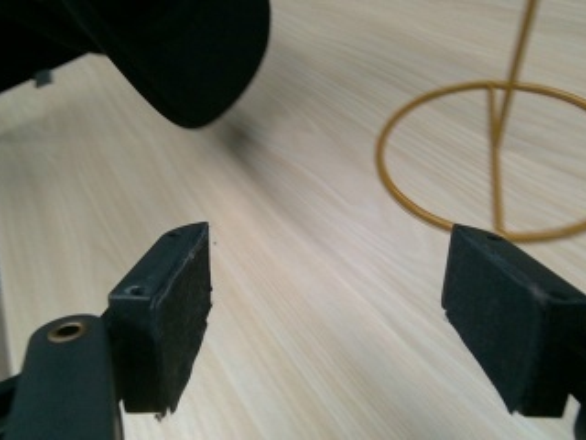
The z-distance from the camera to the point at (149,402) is 0.07 metres.
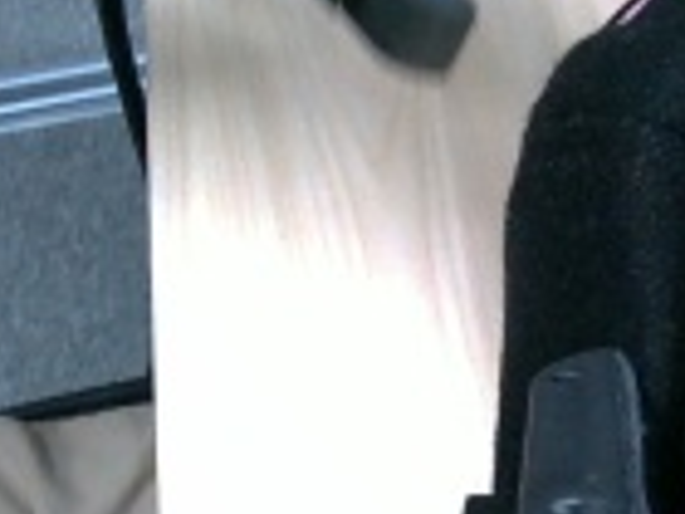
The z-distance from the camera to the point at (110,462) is 0.40 metres.
